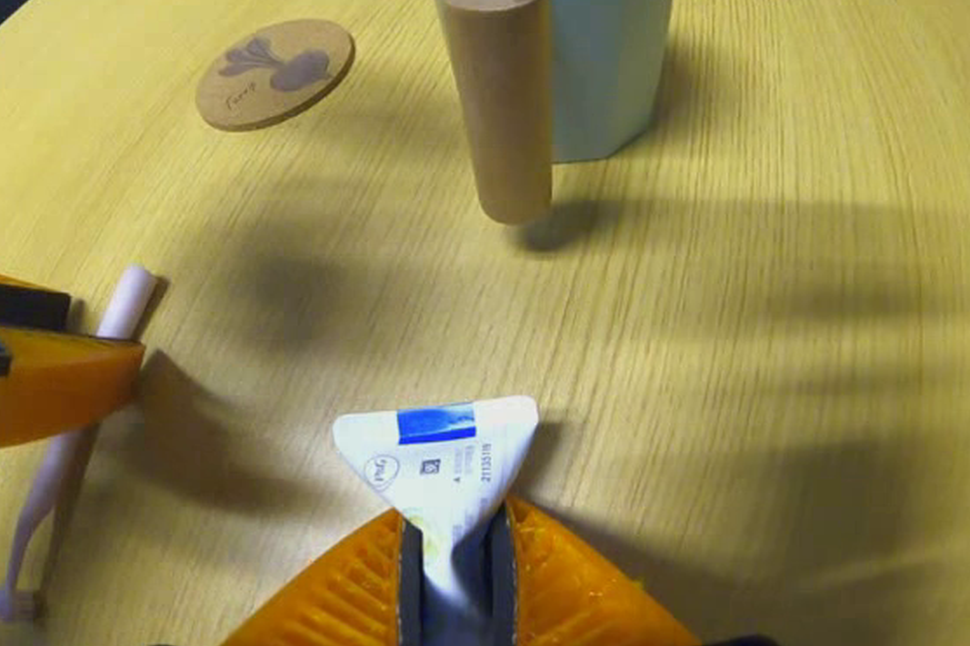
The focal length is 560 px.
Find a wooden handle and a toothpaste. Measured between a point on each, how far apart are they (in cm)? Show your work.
Wooden handle: pixel (493, 6), depth ~ 9.7 cm
Toothpaste: pixel (431, 455), depth ~ 12.9 cm
Gap across the image ~ 10.9 cm
Depth gap = 12.9 - 9.7 = 3.2 cm
Straight-line distance = sqrt(gap across the image**2 + depth gap**2) = sqrt(10.9**2 + 3.2**2) = 11.4 cm
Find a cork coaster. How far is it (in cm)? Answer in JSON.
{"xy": [284, 63], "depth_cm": 24.8}
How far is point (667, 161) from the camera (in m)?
0.189
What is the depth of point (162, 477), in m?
0.165
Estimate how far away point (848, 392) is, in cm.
14.0
